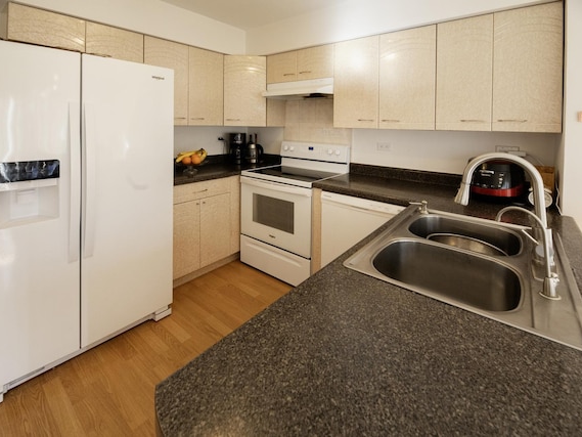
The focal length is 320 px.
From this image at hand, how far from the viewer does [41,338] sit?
67.6 inches

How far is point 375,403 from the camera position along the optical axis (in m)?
0.52

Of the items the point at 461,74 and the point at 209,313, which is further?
the point at 209,313

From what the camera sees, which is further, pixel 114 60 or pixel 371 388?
pixel 114 60

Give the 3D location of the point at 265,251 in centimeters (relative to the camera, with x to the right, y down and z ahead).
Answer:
(-23, 30, 300)

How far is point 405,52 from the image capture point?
2276 millimetres

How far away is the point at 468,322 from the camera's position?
0.75 meters

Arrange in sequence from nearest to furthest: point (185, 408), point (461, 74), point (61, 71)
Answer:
point (185, 408) < point (61, 71) < point (461, 74)

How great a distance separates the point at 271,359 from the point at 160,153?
180 cm

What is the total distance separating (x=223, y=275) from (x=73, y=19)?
7.21ft

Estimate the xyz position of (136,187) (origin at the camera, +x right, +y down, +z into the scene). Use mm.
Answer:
(-937, -187, 1986)

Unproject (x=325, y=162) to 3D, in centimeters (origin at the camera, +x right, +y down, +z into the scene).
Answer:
(34, -54, 312)

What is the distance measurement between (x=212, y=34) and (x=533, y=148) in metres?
2.81

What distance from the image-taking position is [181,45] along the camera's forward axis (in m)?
2.77

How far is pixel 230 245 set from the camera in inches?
124

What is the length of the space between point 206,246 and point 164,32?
180cm

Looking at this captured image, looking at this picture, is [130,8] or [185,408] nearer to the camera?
[185,408]

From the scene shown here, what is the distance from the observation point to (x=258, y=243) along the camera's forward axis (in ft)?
10.0

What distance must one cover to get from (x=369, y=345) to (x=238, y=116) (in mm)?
2879

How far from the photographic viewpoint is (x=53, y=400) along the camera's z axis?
5.40 ft

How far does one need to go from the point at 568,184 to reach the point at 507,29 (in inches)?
38.4

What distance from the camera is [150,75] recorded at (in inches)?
77.3

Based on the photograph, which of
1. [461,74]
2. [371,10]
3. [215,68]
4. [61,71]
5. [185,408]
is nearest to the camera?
[185,408]
